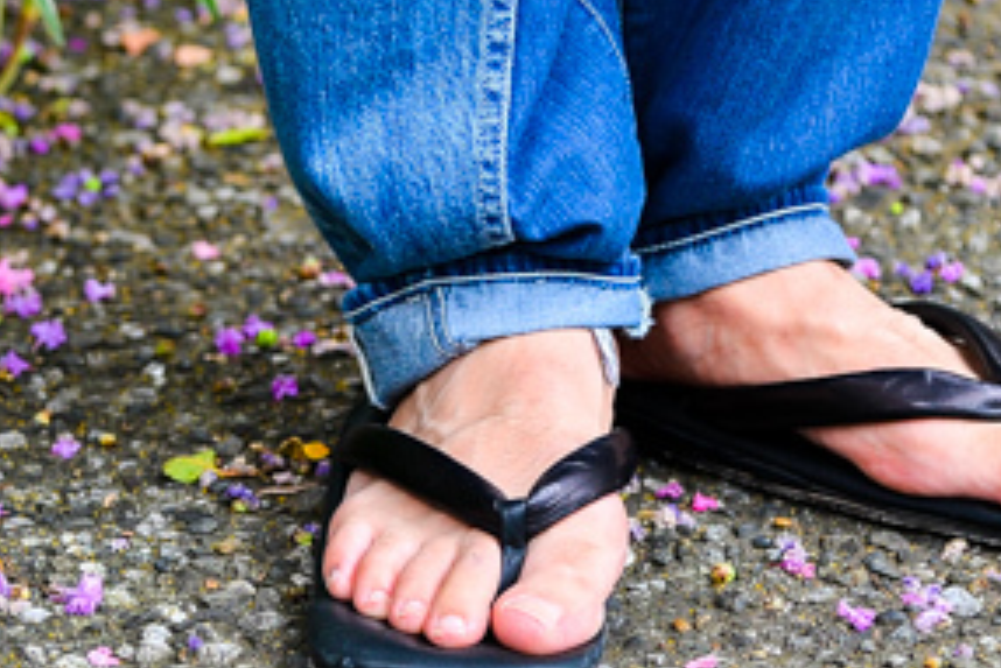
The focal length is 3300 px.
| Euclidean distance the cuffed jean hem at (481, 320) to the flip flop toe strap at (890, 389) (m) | 0.16 |
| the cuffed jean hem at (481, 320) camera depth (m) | 1.20 |
